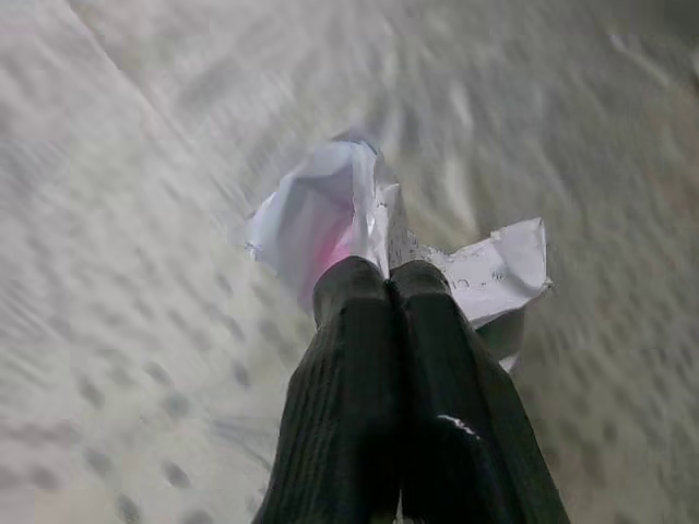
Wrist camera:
Tell me how far it is between the surface at (442, 139) and the surface at (79, 323). I need it in centimetres. Leave out the unit. -> 25.9
The surface at (643, 353) — depth in centimetres? Leave out the unit. -> 21.4
Checking: how far is the surface at (643, 353) from the surface at (110, 437) in centimetres? Leave out the unit. -> 23.2
The surface at (442, 139) and the surface at (110, 437): which is further from the camera? -> surface at (442, 139)
From the viewpoint of this shot, is the surface at (271, 326) under 13 cm away? (Y/N) -> N.
Please compare the surface at (169, 442) and the surface at (466, 197) and say which is nearer to the camera. -> surface at (169, 442)
